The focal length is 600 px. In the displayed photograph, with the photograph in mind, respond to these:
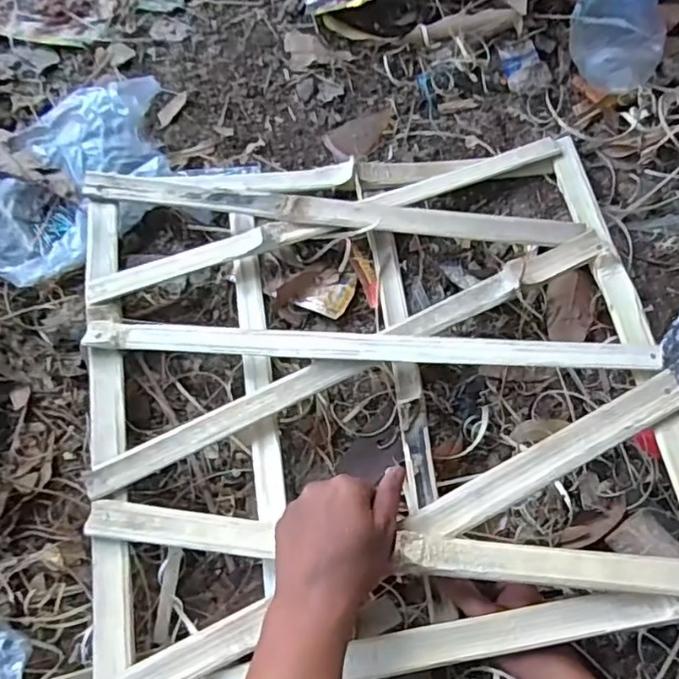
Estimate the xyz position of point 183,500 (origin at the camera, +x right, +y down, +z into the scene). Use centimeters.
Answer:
(-13.9, 14.7, 54.2)

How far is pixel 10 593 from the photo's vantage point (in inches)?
19.36

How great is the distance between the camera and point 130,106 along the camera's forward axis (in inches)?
26.96

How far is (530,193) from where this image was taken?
2.137ft

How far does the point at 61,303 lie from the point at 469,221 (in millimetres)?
406

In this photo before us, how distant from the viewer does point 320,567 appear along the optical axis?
38.3 cm

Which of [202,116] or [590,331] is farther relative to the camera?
[202,116]

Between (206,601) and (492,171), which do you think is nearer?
(206,601)

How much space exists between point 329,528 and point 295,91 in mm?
552

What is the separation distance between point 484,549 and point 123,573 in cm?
28.3

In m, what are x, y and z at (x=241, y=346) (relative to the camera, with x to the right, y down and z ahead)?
(-0.085, 0.008, 0.544)

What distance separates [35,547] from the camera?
0.529 metres

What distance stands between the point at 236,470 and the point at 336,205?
0.277 m

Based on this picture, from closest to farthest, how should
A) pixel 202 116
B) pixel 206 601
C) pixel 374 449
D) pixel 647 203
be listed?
pixel 206 601 < pixel 374 449 < pixel 647 203 < pixel 202 116

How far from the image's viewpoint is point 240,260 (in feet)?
2.054

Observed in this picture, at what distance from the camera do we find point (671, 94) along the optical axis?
0.663m

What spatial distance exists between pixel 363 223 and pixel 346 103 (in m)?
0.217

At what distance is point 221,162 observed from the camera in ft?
2.321

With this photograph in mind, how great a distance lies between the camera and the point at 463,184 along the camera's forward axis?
64.6cm

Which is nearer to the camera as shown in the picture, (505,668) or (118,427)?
(505,668)

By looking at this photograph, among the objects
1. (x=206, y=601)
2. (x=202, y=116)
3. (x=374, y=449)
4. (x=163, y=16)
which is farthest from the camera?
(x=163, y=16)

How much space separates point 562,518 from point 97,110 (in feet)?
2.090

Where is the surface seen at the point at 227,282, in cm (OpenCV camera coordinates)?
(-11.3, -5.6, 63.8)
